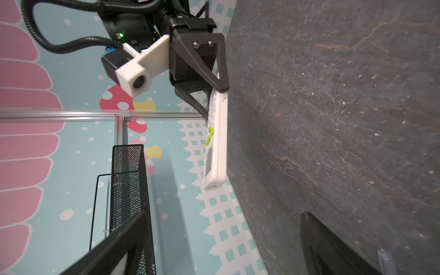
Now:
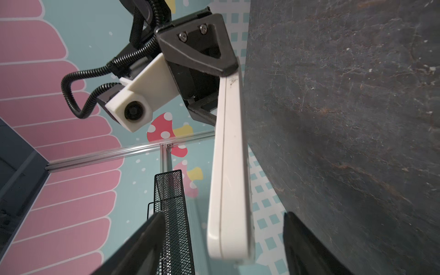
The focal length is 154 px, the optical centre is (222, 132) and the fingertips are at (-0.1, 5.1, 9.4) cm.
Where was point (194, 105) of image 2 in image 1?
[182, 87]
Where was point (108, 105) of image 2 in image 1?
[119, 71]
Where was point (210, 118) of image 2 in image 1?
[194, 103]
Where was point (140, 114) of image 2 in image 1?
[141, 85]
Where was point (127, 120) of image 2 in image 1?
[133, 89]
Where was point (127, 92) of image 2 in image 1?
[138, 66]
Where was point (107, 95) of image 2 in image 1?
[115, 59]
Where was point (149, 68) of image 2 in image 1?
[155, 47]
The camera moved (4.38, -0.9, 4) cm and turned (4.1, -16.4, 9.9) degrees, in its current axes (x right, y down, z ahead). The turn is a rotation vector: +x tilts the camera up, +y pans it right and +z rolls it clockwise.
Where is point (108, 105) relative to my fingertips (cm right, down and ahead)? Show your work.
In image 1: (119, 71)
Lens distortion: small
Without the rotation = (119, 71) rotated by (-4.1, 16.4, -9.9) degrees = (169, 103)
Shift in x = 169 − 108 = 61 px
Pixels from centre = 169 − 222 = -53 px
Depth = (focal length × move right − pixels from centre × move ahead) / shift = (154 × 4.38 − (-53) × 4) / 61 = (674.52 − (-212)) / 61 = 886.52 / 61 = 14.5 cm
Right of the camera ≈ -10.9 cm
Down from the camera ≈ -2.4 cm
From the fingertips = (right, down, depth) − fingertips = (-10.9, -2.4, 14.5) − (-0.1, 5.1, 9.4) = (-10.8, -7.5, 5.1) cm
Would closing now pinch that exact spot? no
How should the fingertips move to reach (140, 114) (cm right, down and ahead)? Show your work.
In image 1: (141, 85)
Lens distortion: small
Without the rotation = (141, 85) rotated by (-4.1, 16.4, -9.9) degrees = (187, 110)
Shift in x = 187 − 140 = 47 px
Pixels from centre = 187 − 222 = -35 px
Depth = (focal length × move right − pixels from centre × move ahead) / shift = (154 × 4.38 − (-35) × 4) / 47 = (674.52 − (-140)) / 47 = 814.52 / 47 = 17.3 cm
Right of the camera ≈ -9.3 cm
Down from the camera ≈ -1.9 cm
From the fingertips = (right, down, depth) − fingertips = (-9.3, -1.9, 17.3) − (-0.1, 5.1, 9.4) = (-9.2, -7.0, 7.9) cm
Would closing now pinch that exact spot? no
